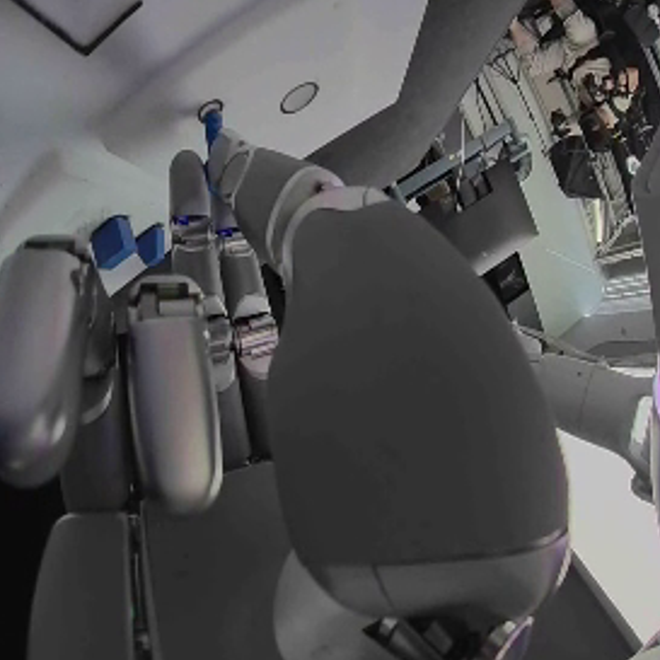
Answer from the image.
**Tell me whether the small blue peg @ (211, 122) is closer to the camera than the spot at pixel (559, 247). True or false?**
true

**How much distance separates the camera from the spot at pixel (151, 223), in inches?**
about 7.0 inches

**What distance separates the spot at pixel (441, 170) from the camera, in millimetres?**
about 1211 millimetres

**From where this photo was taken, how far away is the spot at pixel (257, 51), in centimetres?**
about 10.2 centimetres

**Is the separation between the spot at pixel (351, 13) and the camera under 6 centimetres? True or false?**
false

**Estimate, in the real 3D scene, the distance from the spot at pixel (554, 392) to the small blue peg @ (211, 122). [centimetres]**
about 52.3 centimetres

